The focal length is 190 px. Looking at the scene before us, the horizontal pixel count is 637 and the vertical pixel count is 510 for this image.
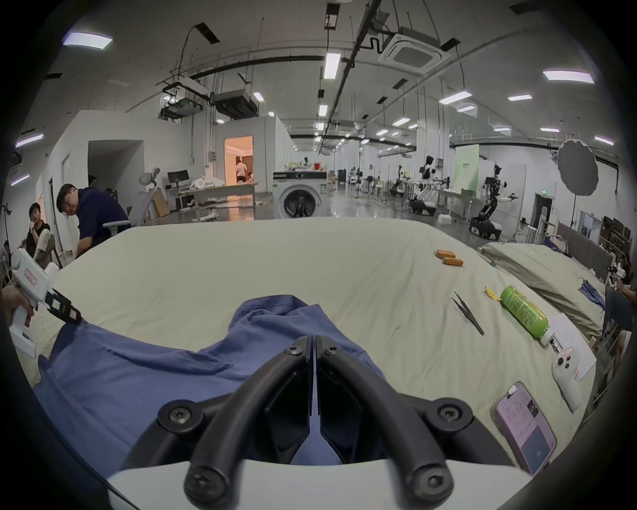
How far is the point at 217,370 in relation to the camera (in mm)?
203

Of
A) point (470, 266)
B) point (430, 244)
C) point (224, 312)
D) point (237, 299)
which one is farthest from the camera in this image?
point (430, 244)

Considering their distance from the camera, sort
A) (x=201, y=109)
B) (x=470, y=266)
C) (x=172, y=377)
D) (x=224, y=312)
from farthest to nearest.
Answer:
(x=201, y=109) > (x=470, y=266) > (x=224, y=312) > (x=172, y=377)

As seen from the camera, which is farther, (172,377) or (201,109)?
(201,109)

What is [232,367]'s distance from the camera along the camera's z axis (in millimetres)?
212

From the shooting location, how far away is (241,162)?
6.745 meters

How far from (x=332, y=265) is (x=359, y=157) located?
778.6 centimetres

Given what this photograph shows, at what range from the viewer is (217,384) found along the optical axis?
184 mm

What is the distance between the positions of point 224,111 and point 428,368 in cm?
708.8

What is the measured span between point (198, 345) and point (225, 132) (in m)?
7.752

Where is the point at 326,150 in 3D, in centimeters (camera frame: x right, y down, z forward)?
(32.1, -431.3, 703.3)

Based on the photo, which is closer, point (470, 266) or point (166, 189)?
point (470, 266)

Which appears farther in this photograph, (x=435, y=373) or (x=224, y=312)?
(x=224, y=312)

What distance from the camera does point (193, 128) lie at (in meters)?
4.643

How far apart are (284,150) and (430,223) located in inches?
247.49

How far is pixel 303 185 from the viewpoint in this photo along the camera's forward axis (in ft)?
6.259

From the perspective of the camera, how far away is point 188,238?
0.686 m

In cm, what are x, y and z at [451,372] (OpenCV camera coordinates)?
(18.7, 16.5, 18.8)

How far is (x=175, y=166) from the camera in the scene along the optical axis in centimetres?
459.0

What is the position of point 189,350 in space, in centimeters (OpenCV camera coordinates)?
(-19.5, 14.4, 21.9)

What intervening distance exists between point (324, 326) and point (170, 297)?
0.346 m

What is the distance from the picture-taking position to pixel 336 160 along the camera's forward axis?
23.382 feet

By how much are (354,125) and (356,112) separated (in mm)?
890
